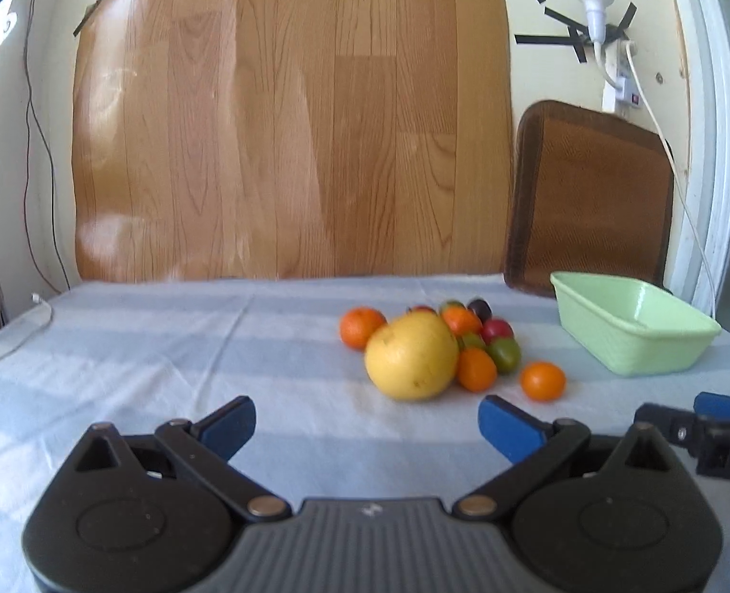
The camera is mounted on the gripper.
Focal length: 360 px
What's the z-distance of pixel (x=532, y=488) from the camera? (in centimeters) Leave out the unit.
6.0
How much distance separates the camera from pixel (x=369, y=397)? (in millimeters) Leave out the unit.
241
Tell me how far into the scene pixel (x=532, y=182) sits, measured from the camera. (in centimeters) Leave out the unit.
47.9
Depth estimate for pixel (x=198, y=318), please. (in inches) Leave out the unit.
14.0
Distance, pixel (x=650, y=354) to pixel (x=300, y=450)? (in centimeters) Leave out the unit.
29.0
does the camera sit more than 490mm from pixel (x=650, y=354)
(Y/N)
N
